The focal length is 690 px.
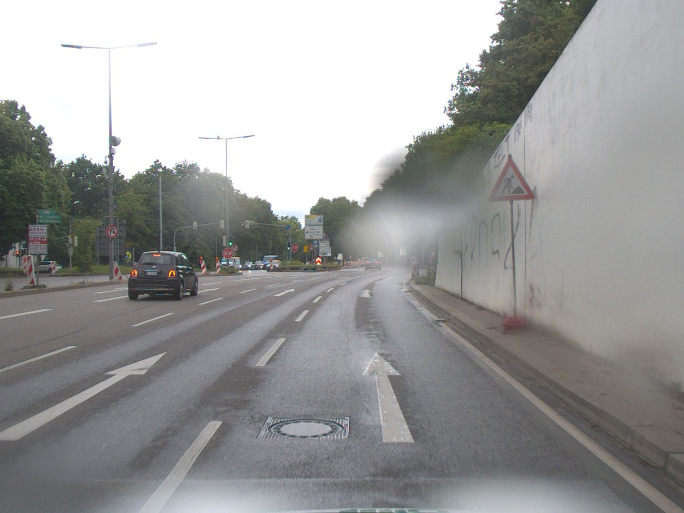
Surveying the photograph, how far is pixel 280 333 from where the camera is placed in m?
13.0

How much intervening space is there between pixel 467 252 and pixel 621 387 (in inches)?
518

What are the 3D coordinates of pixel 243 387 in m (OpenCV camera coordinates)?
(-1.12, 1.42, 7.90)

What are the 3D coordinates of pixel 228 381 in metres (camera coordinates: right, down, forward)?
(-1.36, 1.42, 8.27)

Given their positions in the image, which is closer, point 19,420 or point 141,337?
point 19,420

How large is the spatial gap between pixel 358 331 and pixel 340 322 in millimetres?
2160

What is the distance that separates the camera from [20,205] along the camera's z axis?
66417mm

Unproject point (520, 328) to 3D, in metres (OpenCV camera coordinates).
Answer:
(3.07, 1.19, 11.78)

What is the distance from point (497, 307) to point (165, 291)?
10194 millimetres

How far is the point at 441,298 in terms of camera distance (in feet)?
69.1

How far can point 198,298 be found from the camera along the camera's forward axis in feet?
74.5

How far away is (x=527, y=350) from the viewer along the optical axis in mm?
9633

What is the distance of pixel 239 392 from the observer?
7623 mm

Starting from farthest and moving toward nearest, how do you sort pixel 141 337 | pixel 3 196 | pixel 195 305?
pixel 3 196 → pixel 195 305 → pixel 141 337

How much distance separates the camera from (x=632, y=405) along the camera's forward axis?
247 inches

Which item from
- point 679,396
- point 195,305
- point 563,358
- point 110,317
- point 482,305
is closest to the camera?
point 679,396

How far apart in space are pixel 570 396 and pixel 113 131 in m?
31.8

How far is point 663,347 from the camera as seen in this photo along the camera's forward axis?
23.5ft

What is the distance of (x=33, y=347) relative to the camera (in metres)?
11.0

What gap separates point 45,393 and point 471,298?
1361cm

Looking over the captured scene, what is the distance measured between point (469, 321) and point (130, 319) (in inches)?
293

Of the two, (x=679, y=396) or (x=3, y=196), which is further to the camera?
(x=3, y=196)
